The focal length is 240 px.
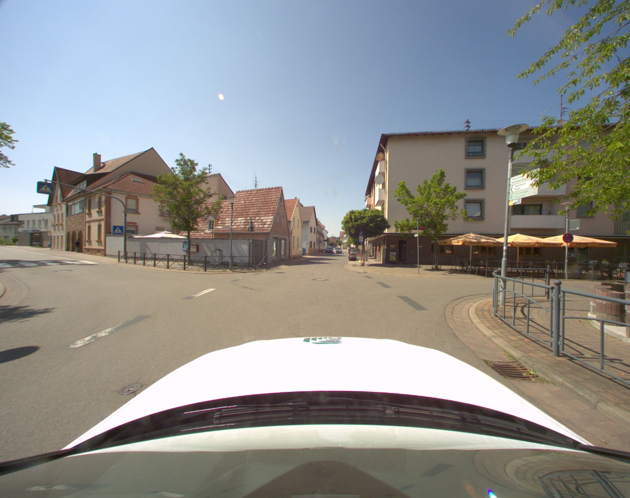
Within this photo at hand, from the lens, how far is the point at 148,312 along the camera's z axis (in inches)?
219

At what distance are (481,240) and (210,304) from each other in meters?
15.7

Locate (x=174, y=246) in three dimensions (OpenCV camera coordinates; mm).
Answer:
(-12109, -74, 19649)

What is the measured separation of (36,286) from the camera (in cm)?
901

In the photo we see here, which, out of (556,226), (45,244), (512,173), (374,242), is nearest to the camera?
(512,173)

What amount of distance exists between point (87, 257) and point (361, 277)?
29087 mm

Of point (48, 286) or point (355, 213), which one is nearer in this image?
point (48, 286)

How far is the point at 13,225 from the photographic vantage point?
226 feet

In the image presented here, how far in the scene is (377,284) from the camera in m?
9.67

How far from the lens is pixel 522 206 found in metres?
21.9

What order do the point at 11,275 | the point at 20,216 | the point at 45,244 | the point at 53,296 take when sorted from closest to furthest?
the point at 53,296 < the point at 11,275 < the point at 45,244 < the point at 20,216

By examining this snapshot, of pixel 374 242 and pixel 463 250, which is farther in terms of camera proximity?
pixel 374 242

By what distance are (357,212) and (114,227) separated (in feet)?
70.7

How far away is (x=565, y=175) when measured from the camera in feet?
16.8

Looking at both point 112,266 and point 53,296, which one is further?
point 112,266

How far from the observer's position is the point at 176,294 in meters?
7.44

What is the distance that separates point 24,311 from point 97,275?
7374mm

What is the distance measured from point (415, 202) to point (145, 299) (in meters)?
15.9

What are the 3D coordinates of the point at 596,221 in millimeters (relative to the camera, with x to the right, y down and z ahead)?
(24014, -2226, 20409)

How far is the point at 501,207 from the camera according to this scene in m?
21.4

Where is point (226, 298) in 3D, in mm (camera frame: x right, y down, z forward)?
(-2665, 1443, 6751)

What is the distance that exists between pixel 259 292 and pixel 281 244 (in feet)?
58.0

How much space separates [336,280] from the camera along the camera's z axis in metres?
10.7
